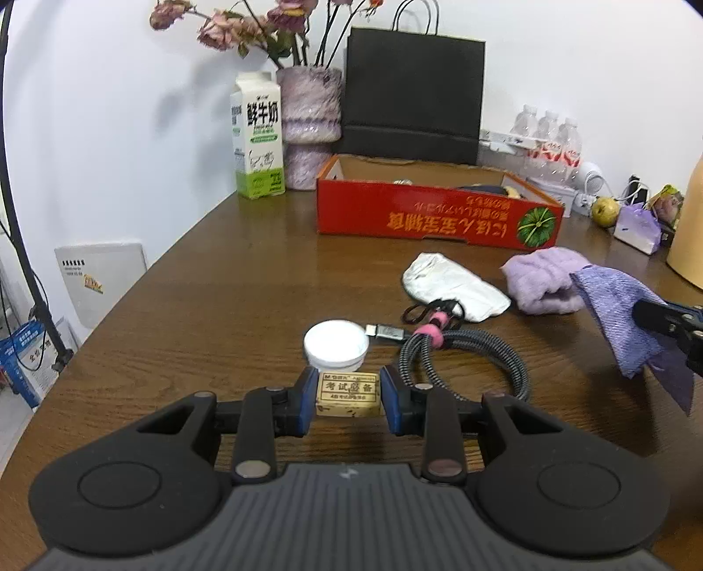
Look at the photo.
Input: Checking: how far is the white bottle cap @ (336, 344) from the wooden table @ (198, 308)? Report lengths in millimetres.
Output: 136
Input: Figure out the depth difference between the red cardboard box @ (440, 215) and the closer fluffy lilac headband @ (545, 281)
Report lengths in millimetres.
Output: 137
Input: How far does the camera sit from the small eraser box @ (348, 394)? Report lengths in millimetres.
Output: 136
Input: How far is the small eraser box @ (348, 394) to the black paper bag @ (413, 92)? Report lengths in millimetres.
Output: 552
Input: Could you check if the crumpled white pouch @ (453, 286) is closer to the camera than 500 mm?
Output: Yes
